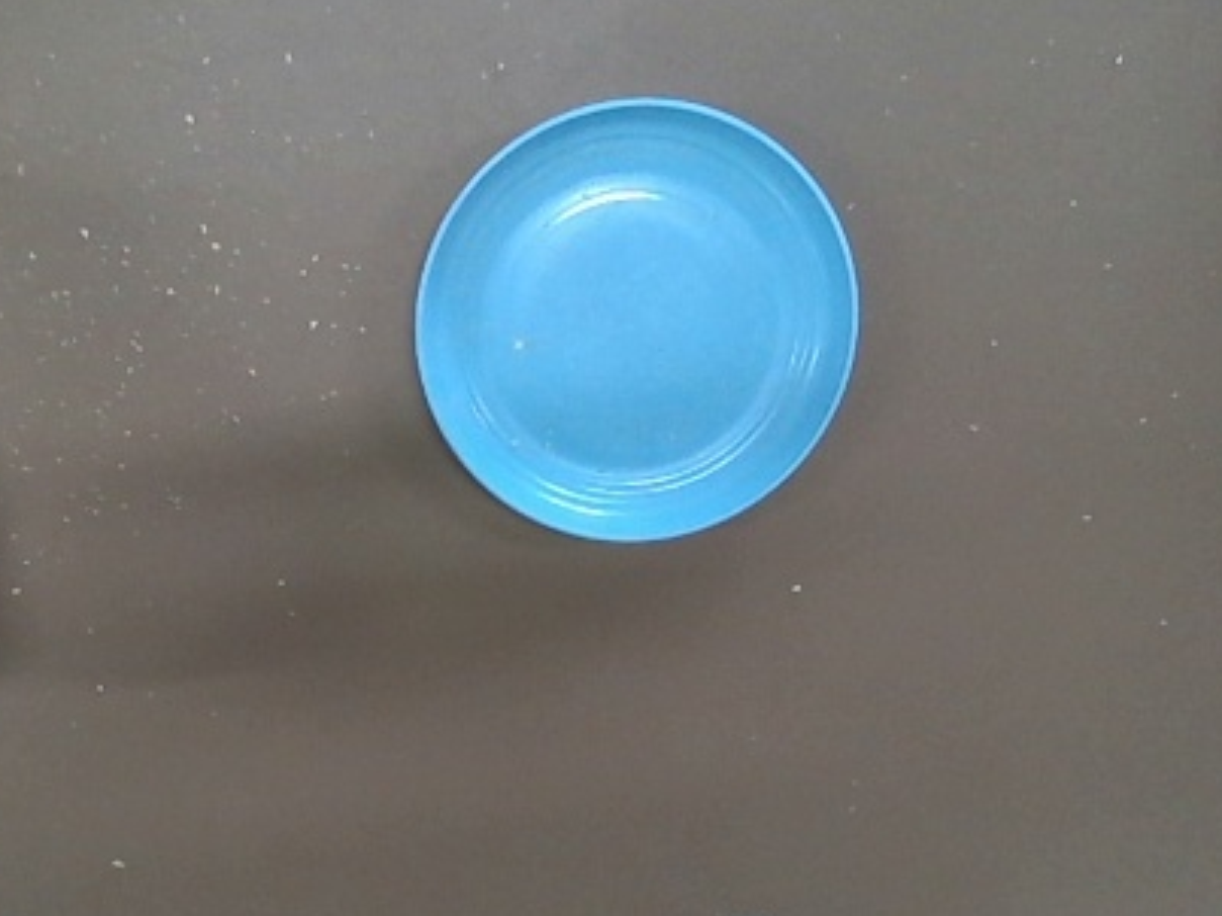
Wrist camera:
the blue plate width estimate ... 197 millimeters
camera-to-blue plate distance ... 537 millimeters
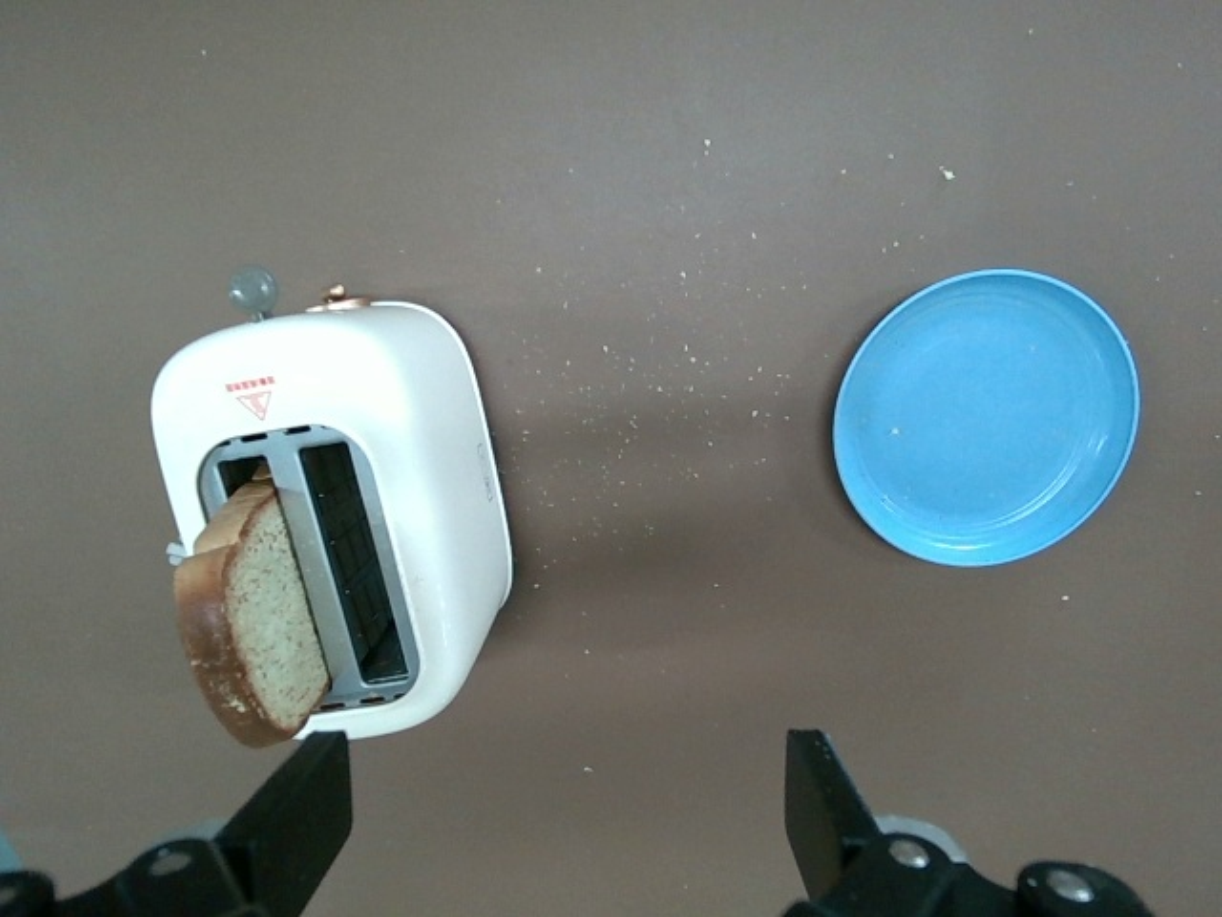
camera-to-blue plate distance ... 499 millimeters
